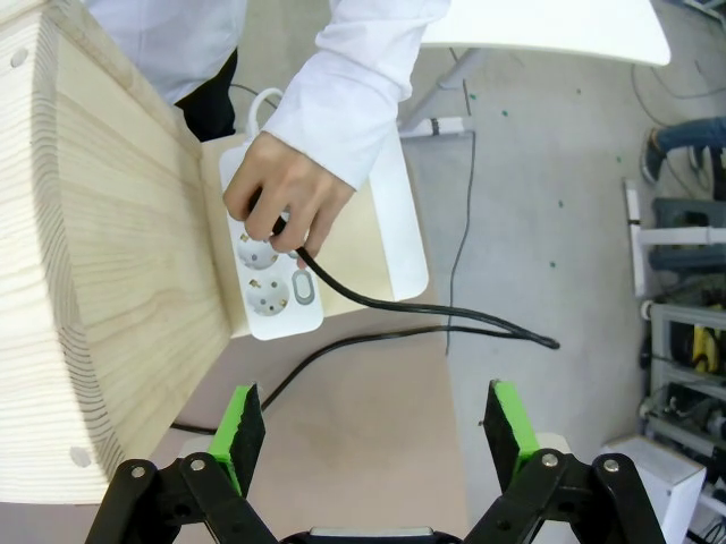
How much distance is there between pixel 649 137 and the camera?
1500 mm

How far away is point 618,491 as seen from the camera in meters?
0.07

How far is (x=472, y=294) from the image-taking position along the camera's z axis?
144.5cm

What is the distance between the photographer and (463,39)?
0.48 meters

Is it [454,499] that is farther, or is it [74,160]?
[454,499]

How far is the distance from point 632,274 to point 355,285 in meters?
1.68

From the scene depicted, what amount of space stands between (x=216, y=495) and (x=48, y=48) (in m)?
0.16

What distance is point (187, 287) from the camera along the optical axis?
10.83 inches

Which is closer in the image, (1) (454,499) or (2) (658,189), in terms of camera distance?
(1) (454,499)

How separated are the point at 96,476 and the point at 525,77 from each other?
1.77m

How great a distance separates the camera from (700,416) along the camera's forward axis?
1.36m

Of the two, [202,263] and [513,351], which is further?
[513,351]

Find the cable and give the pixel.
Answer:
(399,307)

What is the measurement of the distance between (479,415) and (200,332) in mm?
1402

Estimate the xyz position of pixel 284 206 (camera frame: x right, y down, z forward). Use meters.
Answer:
(-0.054, -0.050, 0.272)

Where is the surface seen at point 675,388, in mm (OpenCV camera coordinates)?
(1369, 472, 1395)

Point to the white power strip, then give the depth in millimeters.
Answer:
(273,297), 359 millimeters

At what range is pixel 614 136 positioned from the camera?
152.9 centimetres

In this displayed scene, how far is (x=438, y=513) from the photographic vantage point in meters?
0.50
